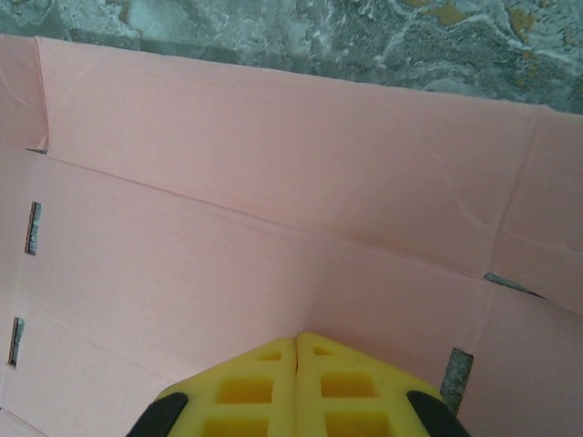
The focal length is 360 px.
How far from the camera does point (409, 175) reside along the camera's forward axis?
0.280ft

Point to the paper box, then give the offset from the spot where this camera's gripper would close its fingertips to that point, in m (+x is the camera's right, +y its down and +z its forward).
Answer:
[273,182], offset (-0.006, -0.045, 0.004)

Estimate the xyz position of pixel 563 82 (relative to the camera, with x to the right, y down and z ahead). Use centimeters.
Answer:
(5.8, -2.9, 7.6)

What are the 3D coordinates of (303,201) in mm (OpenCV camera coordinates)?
(3, -5, 95)

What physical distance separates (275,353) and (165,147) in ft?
0.225

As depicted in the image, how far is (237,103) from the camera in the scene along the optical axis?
100 mm

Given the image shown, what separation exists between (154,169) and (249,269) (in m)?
0.044

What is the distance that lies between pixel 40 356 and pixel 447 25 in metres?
0.169

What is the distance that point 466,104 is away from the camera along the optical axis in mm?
82

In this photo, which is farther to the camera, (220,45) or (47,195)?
(47,195)

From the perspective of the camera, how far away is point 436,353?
8.5 centimetres

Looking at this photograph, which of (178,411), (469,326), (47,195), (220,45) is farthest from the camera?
(47,195)

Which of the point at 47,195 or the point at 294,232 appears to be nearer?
the point at 294,232

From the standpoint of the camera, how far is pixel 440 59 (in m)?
0.084

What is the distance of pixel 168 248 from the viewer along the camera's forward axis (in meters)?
0.110

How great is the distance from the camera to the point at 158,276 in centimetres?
11.1

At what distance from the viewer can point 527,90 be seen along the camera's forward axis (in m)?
0.078
